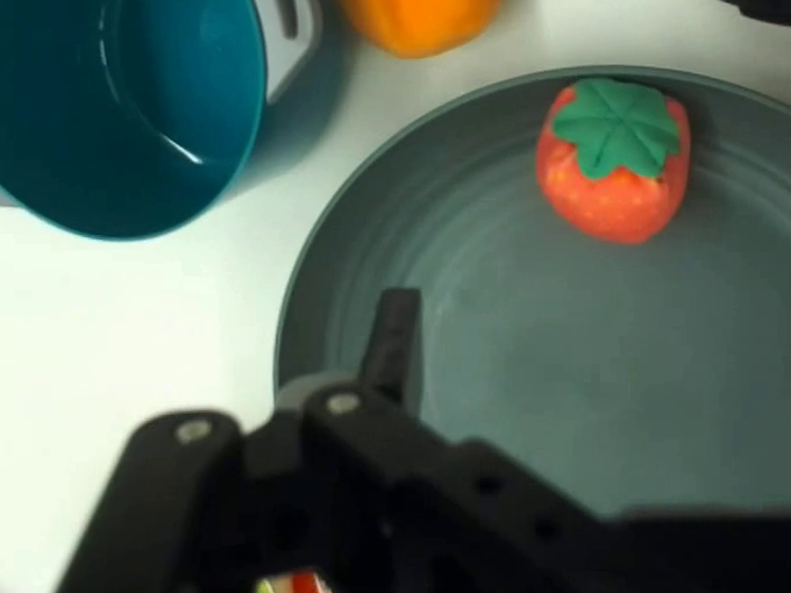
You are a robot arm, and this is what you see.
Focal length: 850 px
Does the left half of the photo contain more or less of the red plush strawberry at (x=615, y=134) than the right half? less
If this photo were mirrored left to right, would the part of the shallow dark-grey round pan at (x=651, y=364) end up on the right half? no
